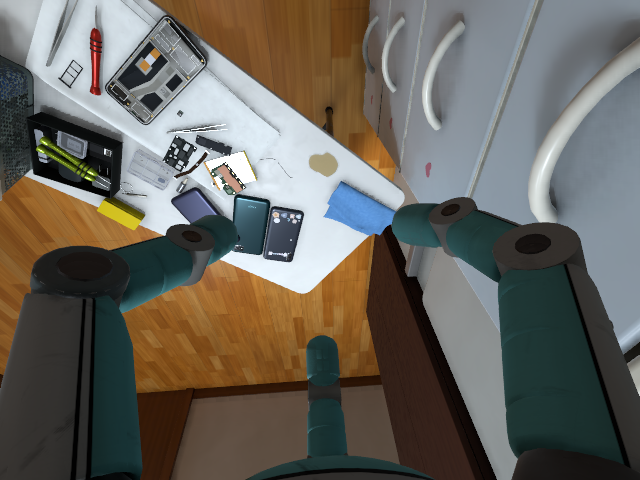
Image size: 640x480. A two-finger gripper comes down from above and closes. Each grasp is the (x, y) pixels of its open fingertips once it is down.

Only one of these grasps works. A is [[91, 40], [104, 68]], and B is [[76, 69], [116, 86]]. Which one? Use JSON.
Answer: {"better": "B", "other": "finger_hits_object"}

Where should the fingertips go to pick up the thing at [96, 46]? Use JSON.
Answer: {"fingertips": [[85, 48], [111, 60]]}

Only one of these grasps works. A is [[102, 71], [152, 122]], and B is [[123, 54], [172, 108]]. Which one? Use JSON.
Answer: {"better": "B", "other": "off_balance"}

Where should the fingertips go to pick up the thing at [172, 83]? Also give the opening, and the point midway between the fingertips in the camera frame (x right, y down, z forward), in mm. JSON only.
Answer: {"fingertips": [[126, 50], [183, 97]], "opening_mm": 90, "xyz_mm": [-256, -258, 437]}

